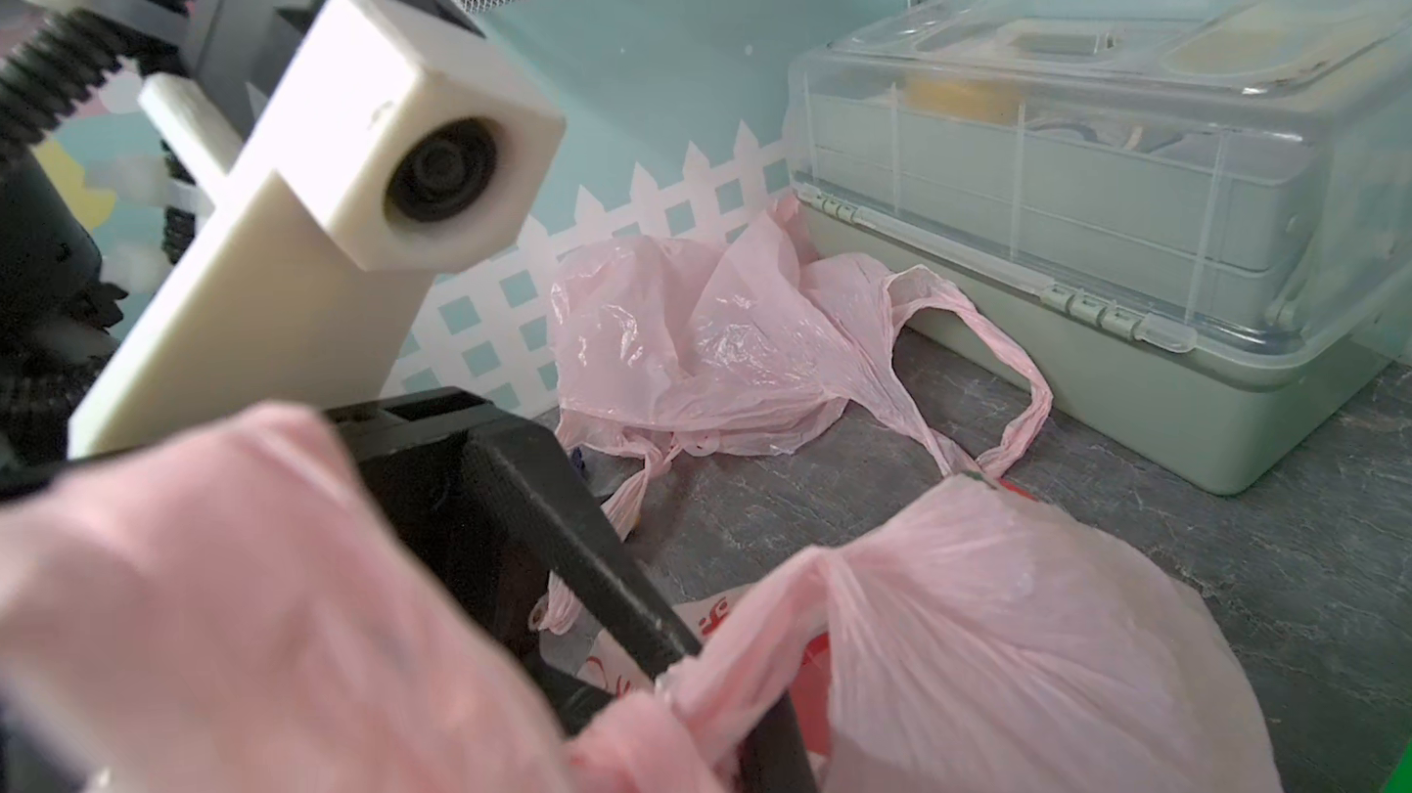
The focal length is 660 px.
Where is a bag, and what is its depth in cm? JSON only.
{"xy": [719, 350], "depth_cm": 54.5}
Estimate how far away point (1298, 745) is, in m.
0.291
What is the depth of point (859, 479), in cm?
47.0
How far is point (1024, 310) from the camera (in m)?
0.431
